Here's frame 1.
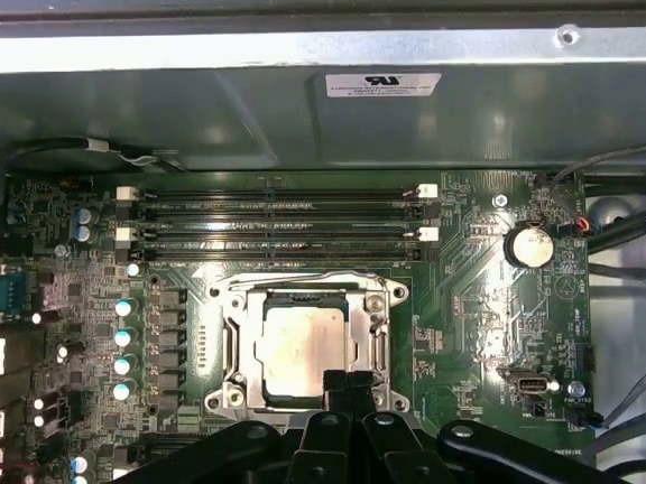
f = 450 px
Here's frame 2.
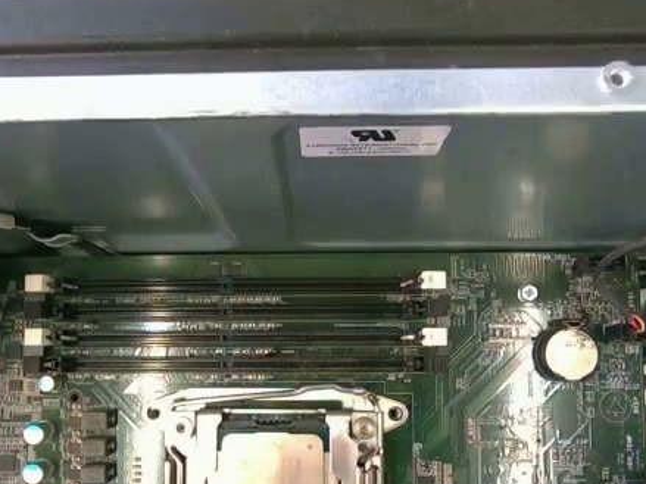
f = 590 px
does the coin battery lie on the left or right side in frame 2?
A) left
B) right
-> B
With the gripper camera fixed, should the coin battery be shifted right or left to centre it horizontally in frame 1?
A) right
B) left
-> B
